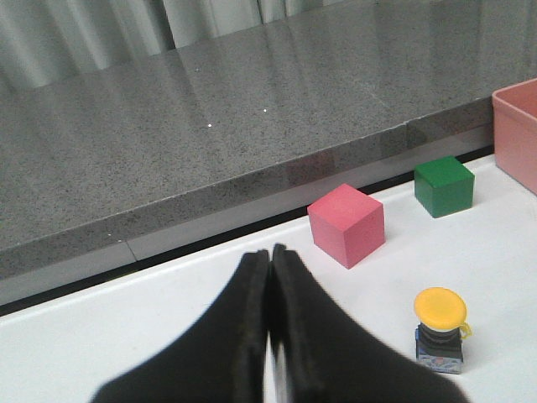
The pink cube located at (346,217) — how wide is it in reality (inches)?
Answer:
~3.5 inches
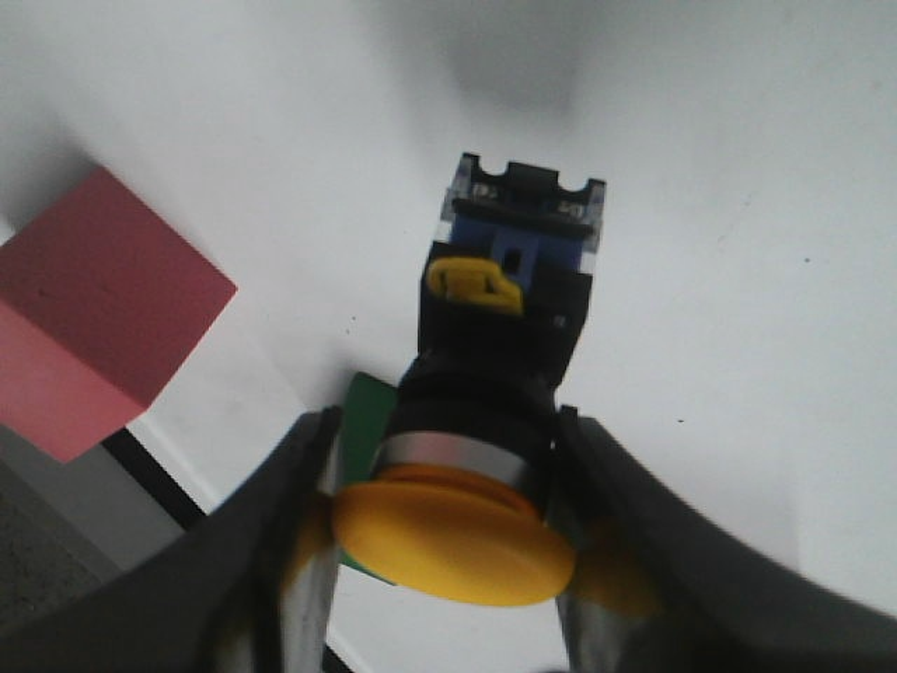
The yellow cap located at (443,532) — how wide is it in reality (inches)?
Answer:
~0.7 inches
